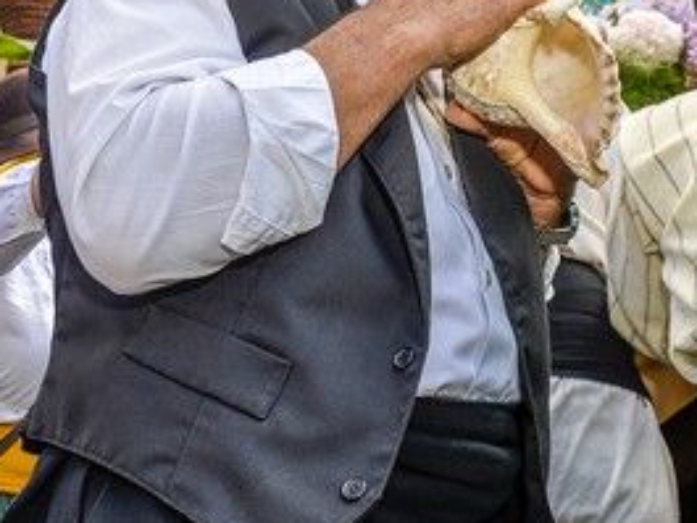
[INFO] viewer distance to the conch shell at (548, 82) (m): 1.53
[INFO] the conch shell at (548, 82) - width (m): 0.12
